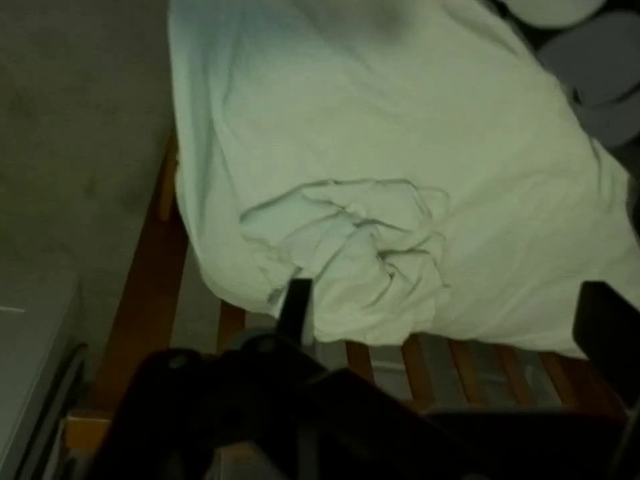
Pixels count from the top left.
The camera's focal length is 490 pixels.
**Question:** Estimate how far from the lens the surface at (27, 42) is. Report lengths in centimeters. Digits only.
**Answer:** 115.7

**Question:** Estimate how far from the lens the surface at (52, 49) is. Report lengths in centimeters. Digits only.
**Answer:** 117.1

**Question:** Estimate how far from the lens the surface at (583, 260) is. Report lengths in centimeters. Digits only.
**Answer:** 66.0

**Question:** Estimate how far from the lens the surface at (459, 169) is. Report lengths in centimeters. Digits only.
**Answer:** 53.6

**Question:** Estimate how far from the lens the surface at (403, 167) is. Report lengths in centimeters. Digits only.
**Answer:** 52.8

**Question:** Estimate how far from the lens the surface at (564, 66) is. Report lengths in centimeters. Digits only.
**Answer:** 40.6

